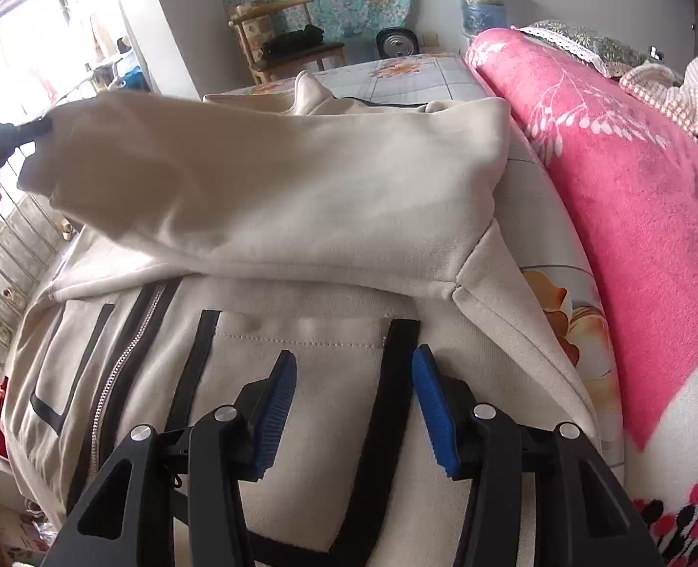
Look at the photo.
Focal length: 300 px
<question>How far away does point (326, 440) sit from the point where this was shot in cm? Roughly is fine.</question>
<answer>~11 cm</answer>
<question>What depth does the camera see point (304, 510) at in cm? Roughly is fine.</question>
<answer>~9 cm</answer>
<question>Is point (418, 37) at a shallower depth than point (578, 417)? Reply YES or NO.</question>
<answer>NO</answer>
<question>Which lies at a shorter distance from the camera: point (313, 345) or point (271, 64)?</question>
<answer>point (313, 345)</answer>
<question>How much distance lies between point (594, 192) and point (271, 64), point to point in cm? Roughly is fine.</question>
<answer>~134 cm</answer>
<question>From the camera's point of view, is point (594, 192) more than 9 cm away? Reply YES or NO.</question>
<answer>YES</answer>
